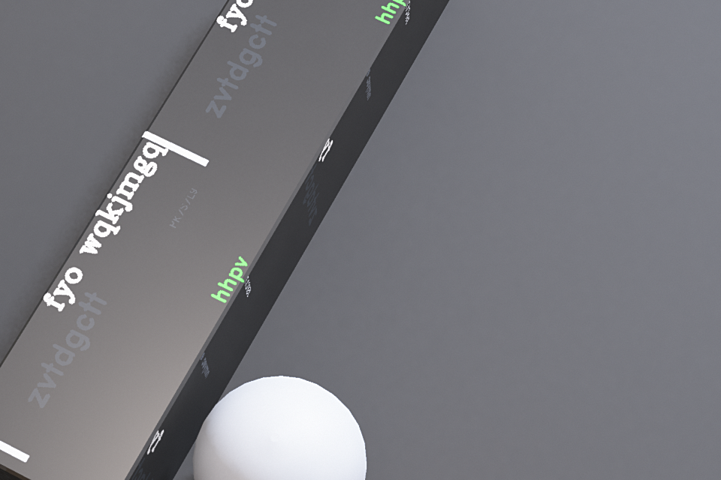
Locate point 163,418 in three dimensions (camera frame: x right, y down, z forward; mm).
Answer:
(-47, 43, 483)

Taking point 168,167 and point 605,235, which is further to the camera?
point 605,235

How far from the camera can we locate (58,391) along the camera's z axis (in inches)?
19.12

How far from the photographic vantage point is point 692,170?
0.55 m

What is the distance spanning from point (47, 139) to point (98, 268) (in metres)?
0.07

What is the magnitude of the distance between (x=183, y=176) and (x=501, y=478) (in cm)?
11.2

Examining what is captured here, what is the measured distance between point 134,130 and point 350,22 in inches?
2.91

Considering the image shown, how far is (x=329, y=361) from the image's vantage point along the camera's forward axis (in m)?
0.53

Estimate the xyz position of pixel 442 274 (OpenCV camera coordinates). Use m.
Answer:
(0.022, 0.009, 0.540)

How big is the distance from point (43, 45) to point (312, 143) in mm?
102

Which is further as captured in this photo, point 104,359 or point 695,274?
point 695,274

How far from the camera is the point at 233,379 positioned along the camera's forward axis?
1.738ft

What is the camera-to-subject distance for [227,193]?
0.51 m

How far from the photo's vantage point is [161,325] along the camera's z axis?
492 mm

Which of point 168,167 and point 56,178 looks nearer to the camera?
point 168,167

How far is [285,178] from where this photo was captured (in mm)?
506

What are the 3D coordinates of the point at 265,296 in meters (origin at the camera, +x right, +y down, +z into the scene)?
(-0.025, 0.015, 0.524)

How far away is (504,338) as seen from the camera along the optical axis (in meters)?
0.53

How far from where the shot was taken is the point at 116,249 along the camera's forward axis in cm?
50.0

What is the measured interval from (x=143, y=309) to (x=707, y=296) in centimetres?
15.1

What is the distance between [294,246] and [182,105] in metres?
0.05
